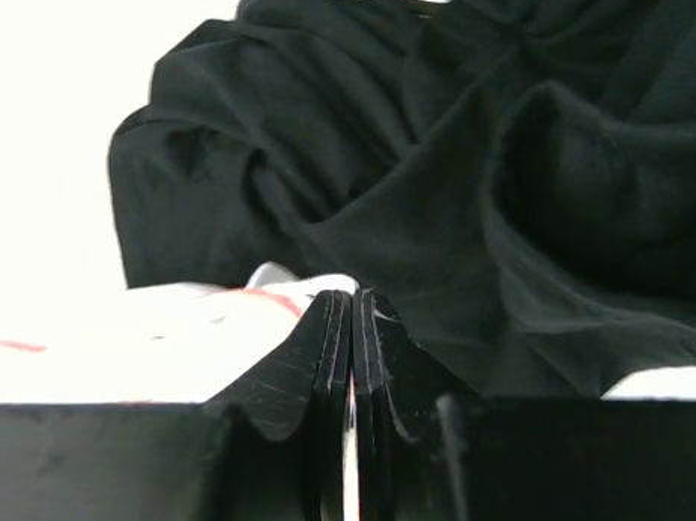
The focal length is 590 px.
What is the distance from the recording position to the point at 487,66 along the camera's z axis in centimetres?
22.4

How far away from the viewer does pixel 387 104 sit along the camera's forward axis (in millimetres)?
234

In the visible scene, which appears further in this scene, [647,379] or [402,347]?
[647,379]

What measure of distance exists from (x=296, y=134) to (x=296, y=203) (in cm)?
3.1

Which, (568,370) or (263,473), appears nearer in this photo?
(263,473)

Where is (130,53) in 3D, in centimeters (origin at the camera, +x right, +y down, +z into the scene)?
(-12.3, -11.7, 32.7)

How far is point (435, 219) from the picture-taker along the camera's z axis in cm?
22.0

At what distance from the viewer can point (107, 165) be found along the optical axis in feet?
1.115

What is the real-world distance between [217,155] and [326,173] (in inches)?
3.31

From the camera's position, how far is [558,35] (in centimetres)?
20.1

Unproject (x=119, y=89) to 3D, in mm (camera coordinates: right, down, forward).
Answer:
(-130, -98, 332)

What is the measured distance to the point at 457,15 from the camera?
0.785ft

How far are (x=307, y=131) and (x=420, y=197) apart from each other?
2.29 inches

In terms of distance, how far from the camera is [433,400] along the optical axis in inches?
3.04

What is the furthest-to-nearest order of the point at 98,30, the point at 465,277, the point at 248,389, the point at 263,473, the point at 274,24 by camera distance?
the point at 98,30 → the point at 274,24 → the point at 465,277 → the point at 248,389 → the point at 263,473

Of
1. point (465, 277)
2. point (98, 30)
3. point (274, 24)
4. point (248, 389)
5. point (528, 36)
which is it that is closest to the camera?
point (248, 389)

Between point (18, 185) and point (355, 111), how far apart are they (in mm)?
236

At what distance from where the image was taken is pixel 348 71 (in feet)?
0.796

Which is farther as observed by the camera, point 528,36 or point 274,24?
point 274,24

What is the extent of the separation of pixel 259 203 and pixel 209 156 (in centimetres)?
3.8

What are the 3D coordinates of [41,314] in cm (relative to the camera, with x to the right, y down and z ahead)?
(-18.8, 3.3, 36.5)

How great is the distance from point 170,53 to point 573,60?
201 millimetres

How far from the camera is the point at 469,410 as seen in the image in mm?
33
